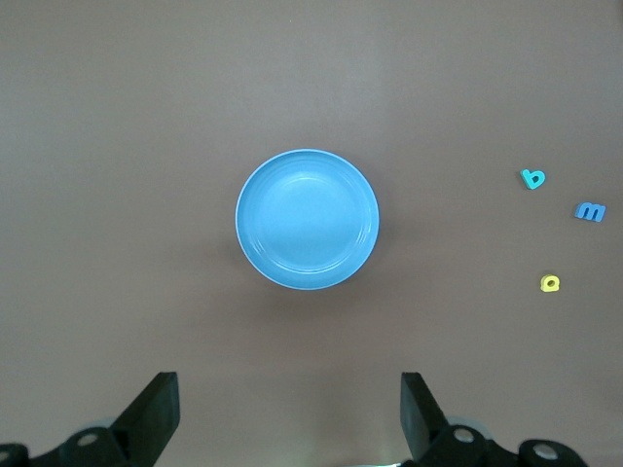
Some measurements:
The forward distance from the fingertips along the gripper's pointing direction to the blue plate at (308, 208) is 379 mm.
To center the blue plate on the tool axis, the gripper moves 0 mm to the right and 70 mm up.
